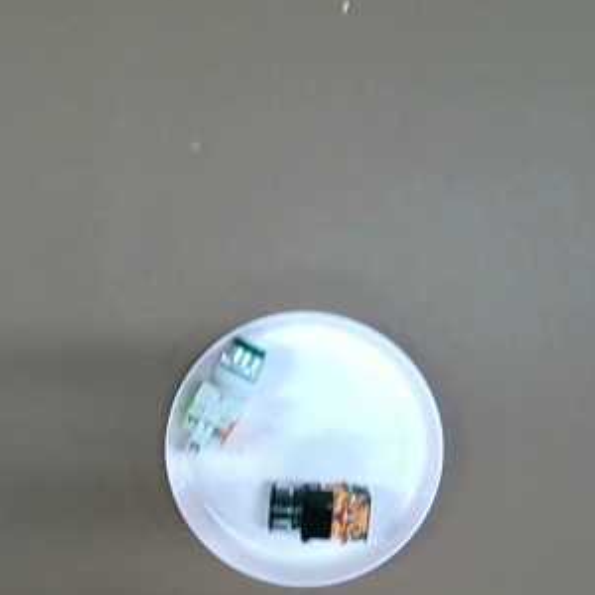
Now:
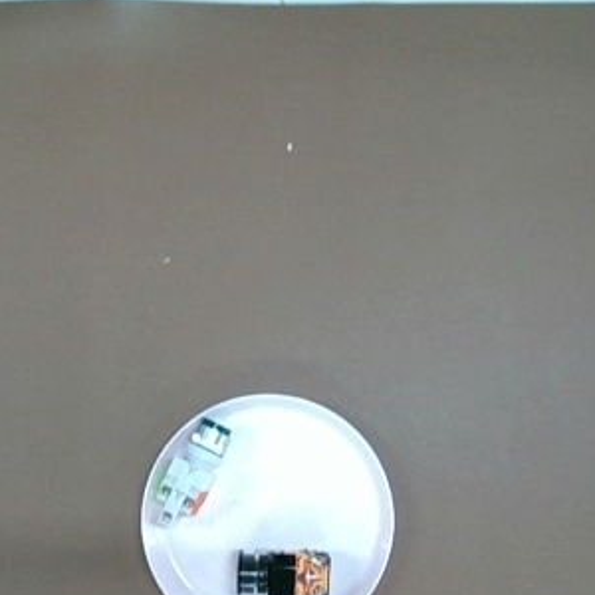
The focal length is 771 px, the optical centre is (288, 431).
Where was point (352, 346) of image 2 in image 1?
[407, 257]
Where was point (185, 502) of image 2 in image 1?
[214, 433]
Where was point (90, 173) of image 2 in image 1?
[104, 34]
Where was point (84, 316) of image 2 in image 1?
[99, 211]
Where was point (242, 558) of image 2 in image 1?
[275, 491]
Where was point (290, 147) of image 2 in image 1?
[346, 7]
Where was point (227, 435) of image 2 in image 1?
[261, 357]
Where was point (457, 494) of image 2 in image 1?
[514, 431]
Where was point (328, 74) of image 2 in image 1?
out of view
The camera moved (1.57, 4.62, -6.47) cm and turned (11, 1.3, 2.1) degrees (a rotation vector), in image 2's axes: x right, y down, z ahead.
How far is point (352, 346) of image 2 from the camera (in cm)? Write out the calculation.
Same point in image 1: (407, 257)
Lens distortion: small
With the camera's turn undone = (407, 257) rotated by (-11, -1.3, -2.1) degrees = (383, 404)
Shift in y = 404 − 346 = 58 px
Pixels from centre = 404 − 431 = -27 px
Depth = (focal length × move down − pixels from centre × move ahead) ÷ shift = (771 × 4.62 − (-27) × (-6.47)) ÷ 58 = (3562.02 − 174.69) ÷ 58 = 3387.33 ÷ 58 = 58.4 cm
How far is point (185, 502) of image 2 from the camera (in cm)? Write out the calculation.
Same point in image 1: (214, 433)
Lens distortion: small
With the camera's turn undone = (214, 433) rotated by (-11, -1.3, -2.1) degrees = (198, 586)
Shift in y = 586 − 502 = 84 px
Pixels from centre = 586 − 431 = 155 px
Depth = (focal length × move down − pixels from centre × move ahead) ÷ shift = (771 × 4.62 − 155 × (-6.47)) ÷ 84 = (3562.02 − (-1002.85)) ÷ 84 = 4564.87 ÷ 84 = 54.3 cm
